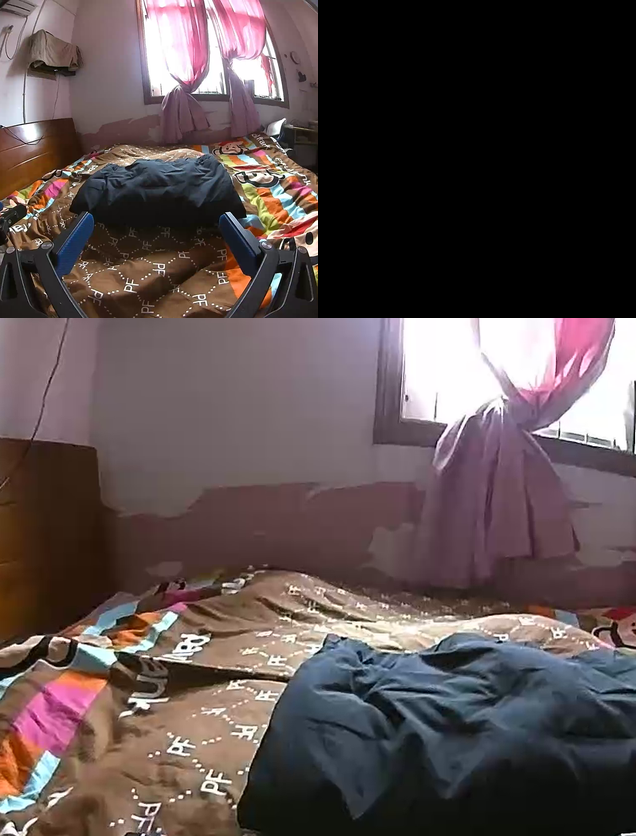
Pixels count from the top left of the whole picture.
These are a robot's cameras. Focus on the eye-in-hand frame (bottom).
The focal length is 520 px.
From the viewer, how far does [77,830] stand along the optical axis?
389 millimetres

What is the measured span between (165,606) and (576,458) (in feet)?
4.11

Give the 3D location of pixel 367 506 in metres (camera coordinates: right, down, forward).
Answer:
(0.141, -0.211, 1.528)

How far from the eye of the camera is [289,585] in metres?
1.22

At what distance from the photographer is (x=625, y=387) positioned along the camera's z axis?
1426mm

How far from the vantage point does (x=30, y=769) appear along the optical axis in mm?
557

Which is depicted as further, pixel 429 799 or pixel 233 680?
pixel 233 680

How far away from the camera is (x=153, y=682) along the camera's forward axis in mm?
763

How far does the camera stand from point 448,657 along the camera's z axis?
1.703 ft

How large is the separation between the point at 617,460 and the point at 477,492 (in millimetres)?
509

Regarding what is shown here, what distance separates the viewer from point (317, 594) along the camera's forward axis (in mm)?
1227

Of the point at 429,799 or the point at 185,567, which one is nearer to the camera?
the point at 429,799

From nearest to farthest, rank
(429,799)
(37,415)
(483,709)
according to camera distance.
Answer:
(429,799)
(483,709)
(37,415)

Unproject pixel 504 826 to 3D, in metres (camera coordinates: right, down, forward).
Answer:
(0.140, 0.184, 0.335)

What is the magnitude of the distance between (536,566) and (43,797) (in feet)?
4.59

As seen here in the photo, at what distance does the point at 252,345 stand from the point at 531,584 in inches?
44.34

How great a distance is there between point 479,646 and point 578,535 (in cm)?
114.9

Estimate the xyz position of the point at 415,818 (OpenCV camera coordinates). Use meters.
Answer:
(0.070, 0.175, 0.344)

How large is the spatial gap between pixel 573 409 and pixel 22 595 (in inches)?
65.42

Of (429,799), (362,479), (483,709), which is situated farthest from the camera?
(362,479)

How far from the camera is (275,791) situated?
0.36 m

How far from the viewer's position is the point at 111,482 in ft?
5.21

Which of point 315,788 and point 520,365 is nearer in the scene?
point 315,788
